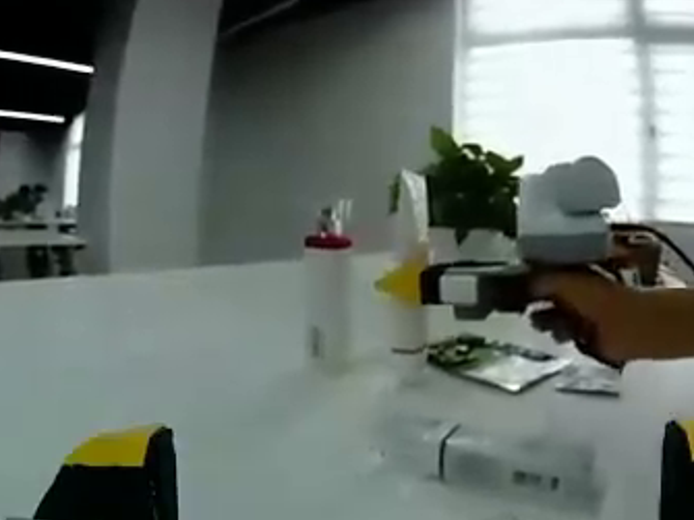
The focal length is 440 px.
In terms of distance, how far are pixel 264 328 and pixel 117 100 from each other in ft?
8.108

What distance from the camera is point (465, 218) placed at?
968mm

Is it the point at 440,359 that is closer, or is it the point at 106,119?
the point at 440,359

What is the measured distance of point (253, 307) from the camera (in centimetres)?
69.7

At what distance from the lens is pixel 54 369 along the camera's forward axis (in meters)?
0.351

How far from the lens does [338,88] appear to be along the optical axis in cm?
293.0

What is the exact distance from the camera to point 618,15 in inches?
73.01

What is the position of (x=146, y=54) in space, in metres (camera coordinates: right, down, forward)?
(-1.363, -1.288, 2.415)

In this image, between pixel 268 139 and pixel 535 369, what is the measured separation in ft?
10.700

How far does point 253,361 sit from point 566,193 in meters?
0.337

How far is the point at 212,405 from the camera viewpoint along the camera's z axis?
328mm

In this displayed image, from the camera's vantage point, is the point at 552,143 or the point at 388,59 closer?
the point at 552,143

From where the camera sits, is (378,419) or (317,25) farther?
(317,25)

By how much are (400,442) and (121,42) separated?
9.946 feet

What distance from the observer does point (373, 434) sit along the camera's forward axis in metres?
0.292

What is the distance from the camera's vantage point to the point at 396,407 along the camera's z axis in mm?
337

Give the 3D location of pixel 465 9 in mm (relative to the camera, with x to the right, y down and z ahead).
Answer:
(717, -1603, 2388)

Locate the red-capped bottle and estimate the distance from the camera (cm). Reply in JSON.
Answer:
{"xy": [328, 297], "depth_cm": 41.9}
